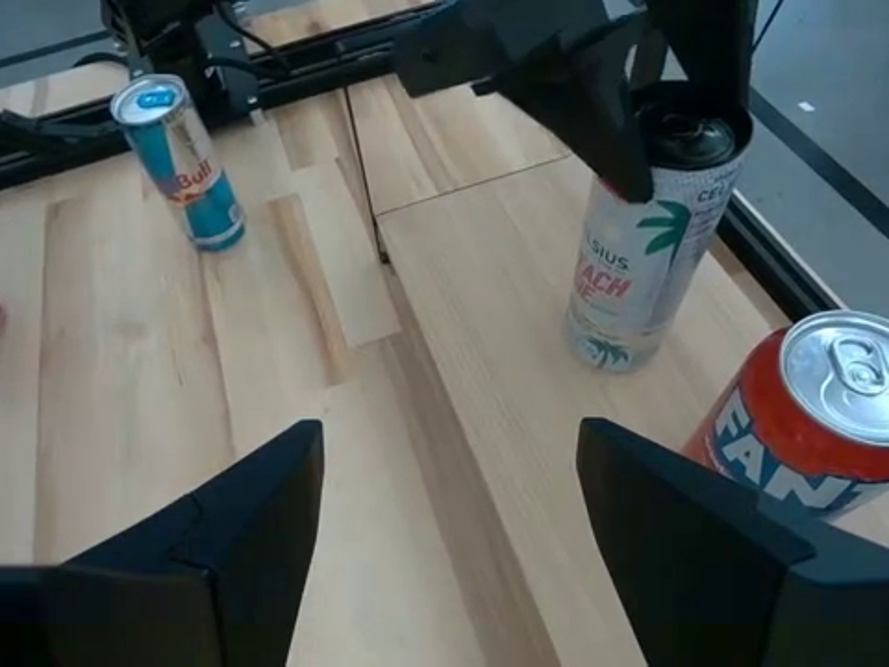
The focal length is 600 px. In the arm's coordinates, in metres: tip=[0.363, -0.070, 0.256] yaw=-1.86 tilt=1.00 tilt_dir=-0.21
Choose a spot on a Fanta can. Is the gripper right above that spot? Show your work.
Fanta can: pixel (832, 427)
Where the gripper would land: (483, 659)
Offset right in the image: about 0.124 m
Offset up in the image: about 0.044 m
Image right, in the arm's axes = (cos(yaw), sin(yaw)) = (cos(-1.86), sin(-1.86)) = (-0.285, -0.958)
Image up, in the arm's axes = (-sin(yaw), cos(yaw)) = (0.958, -0.285)
Move = offset right * image right + offset up * image up = 0.124 * (-0.285, -0.958) + 0.044 * (0.958, -0.285) = (0.007, -0.131) m
New position = tip + move = (0.363, -0.070) + (0.007, -0.131) = (0.370, -0.201) m
Length of the move = sqrt(0.007^2 + (-0.131)^2) = 0.131 m
Lined up (within 0.02 m)? 0.131 >= 0.02, so no
